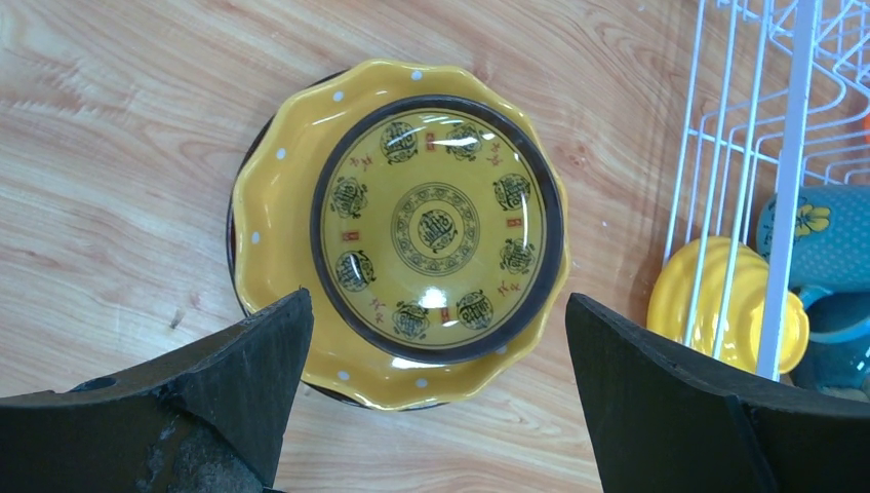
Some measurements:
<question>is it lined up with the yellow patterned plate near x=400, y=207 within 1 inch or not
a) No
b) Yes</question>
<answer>a</answer>
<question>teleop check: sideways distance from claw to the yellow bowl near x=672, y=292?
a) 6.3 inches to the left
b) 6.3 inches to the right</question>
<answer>b</answer>
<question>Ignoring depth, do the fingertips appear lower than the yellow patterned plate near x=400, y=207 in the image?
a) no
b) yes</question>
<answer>b</answer>
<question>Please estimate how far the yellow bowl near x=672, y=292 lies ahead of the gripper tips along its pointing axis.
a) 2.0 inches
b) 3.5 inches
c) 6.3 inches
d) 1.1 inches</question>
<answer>b</answer>
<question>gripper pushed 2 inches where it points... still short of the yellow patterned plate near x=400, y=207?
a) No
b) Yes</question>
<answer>b</answer>
